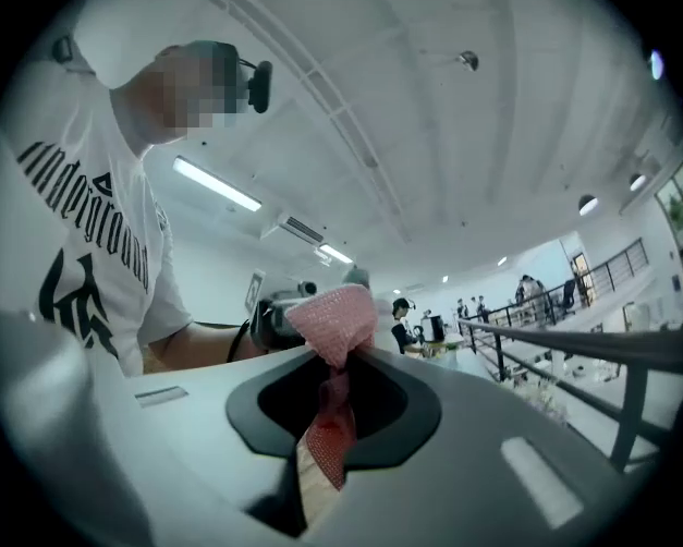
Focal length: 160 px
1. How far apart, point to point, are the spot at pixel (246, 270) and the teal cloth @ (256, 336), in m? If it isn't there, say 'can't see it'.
can't see it
